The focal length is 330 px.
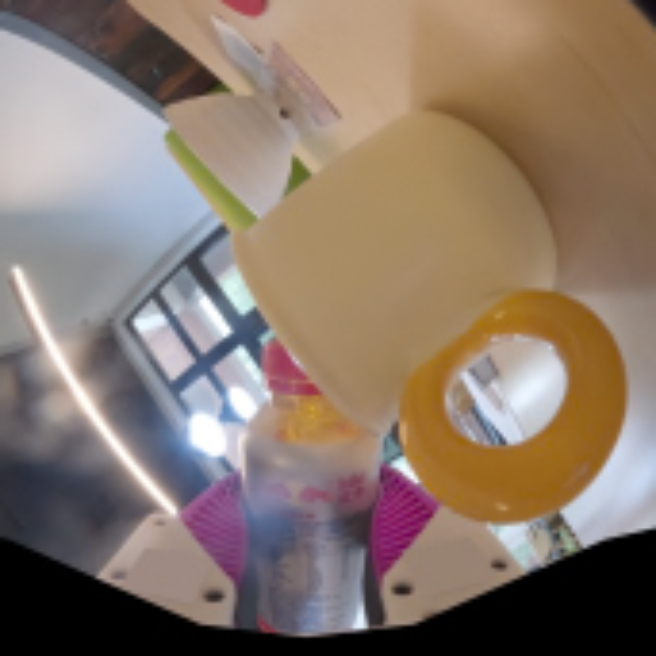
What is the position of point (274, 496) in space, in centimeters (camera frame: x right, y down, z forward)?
(-1.7, 5.6, 10.0)

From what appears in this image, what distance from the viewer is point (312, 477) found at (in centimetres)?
9.8

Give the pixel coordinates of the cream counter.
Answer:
[454, 1]

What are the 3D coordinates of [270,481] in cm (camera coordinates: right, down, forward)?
(-1.8, 5.0, 10.0)

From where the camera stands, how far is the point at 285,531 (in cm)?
10.0

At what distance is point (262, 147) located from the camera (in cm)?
33.6

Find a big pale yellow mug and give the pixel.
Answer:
(385, 243)

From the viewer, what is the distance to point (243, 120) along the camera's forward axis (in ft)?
1.035

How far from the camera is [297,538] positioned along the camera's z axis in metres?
0.100

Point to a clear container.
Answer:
(308, 565)

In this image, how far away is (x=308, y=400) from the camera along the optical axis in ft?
0.353

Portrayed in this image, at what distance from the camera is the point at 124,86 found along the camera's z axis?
0.700 m

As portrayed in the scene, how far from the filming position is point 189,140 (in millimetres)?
267
